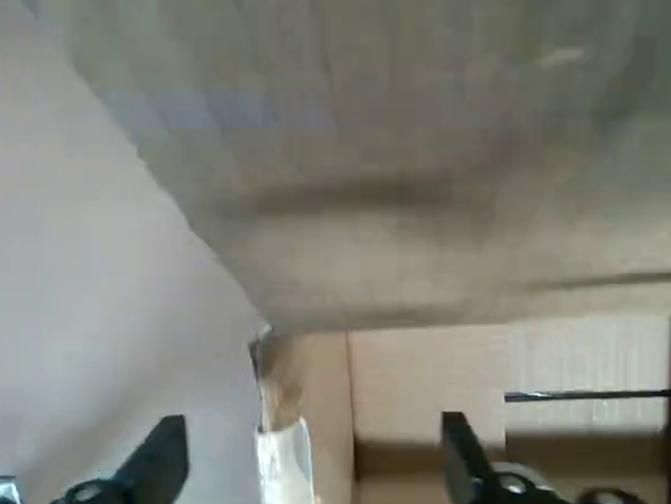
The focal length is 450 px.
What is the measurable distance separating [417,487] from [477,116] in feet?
1.11

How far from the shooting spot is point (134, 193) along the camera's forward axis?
0.34 metres

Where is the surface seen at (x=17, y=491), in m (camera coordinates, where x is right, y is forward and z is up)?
(-0.274, 0.386, -0.207)

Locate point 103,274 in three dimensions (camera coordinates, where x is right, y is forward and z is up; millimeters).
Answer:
(-182, 354, -18)

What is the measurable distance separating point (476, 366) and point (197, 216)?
0.28 m

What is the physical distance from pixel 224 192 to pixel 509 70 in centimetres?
6.1

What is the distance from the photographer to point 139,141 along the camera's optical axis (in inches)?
3.47

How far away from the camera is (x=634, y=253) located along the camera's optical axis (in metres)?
0.12

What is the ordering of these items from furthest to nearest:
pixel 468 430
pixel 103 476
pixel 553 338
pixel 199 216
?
1. pixel 103 476
2. pixel 553 338
3. pixel 468 430
4. pixel 199 216

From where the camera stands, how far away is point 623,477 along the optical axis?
32.7cm

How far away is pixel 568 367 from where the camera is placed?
0.32 meters

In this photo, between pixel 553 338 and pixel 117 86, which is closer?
pixel 117 86

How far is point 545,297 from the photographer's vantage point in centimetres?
13.3

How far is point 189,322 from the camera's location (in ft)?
1.15

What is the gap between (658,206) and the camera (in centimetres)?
10.0

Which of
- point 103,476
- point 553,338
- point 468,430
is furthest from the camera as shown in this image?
point 103,476

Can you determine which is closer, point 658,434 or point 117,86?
point 117,86

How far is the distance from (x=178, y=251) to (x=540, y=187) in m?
0.30

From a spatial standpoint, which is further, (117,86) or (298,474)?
(298,474)

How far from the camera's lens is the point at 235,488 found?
36.2 centimetres

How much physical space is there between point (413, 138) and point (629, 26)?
37mm

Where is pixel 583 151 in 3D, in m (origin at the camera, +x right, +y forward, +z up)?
(0.049, 0.088, 0.020)

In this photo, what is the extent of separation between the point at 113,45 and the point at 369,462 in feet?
1.13
